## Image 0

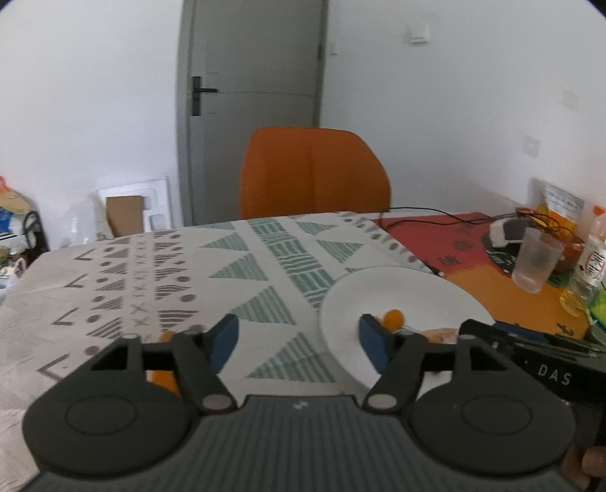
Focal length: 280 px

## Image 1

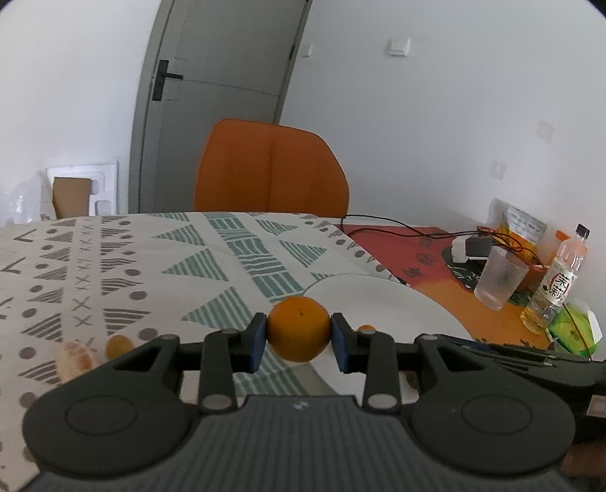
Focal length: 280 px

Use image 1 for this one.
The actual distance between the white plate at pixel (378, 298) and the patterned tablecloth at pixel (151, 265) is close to 11 inches.
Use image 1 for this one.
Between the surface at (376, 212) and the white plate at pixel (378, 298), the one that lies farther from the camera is the surface at (376, 212).
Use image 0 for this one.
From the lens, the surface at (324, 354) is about 11 inches away.
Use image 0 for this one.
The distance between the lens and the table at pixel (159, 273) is 14 inches.
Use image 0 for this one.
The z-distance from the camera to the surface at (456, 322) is 12 inches.
